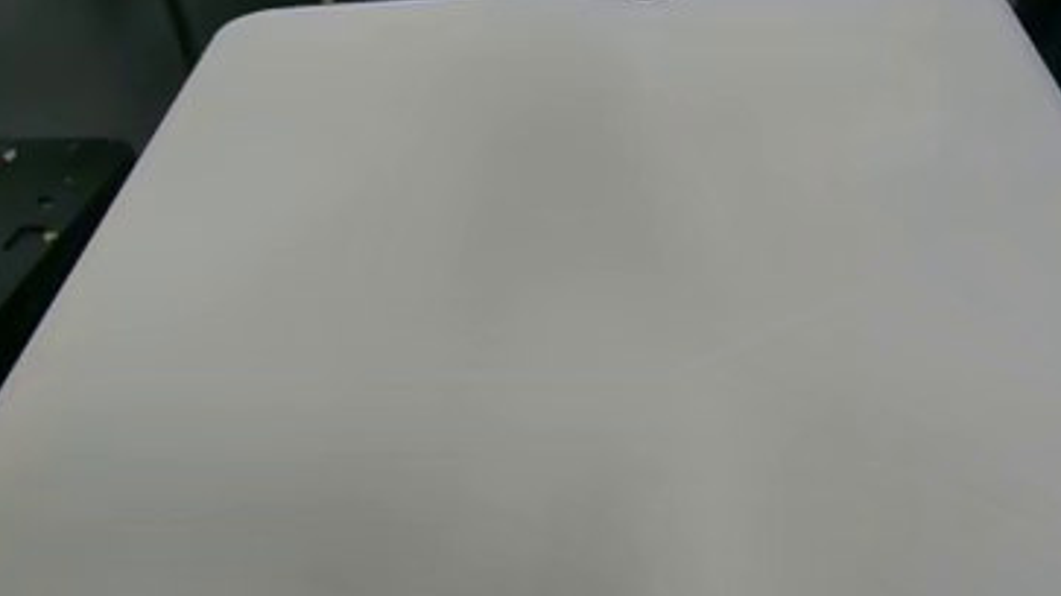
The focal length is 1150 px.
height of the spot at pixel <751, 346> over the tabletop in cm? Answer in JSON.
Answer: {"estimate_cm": 0.0}
